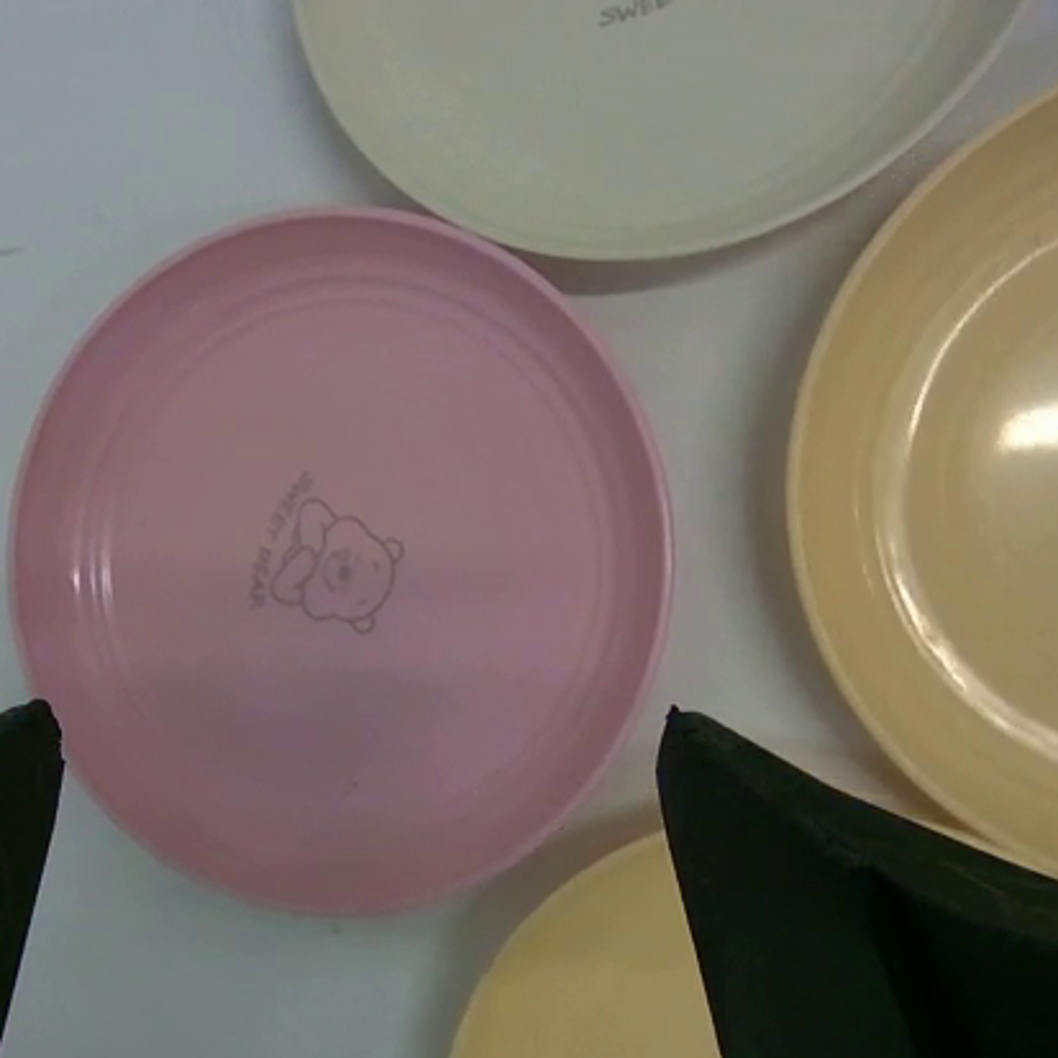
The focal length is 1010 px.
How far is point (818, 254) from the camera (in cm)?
26.5
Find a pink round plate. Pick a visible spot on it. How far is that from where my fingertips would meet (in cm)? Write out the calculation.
Where the fingertips would meet: pixel (363, 730), depth ≈ 14.9 cm
Pink round plate: pixel (341, 557), depth ≈ 30.1 cm
Ahead = object depth − fingertip depth = 30.1 − 14.9 = 15.2 cm
Right of the fingertips ≈ -1.3 cm
Down from the fingertips ≈ -3.3 cm
Distance = √(ahead² + right² + down²) = √(15.2² + (-1.3)² + (-3.3)²) = 15.6 cm
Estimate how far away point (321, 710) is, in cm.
30.4
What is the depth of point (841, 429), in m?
0.251
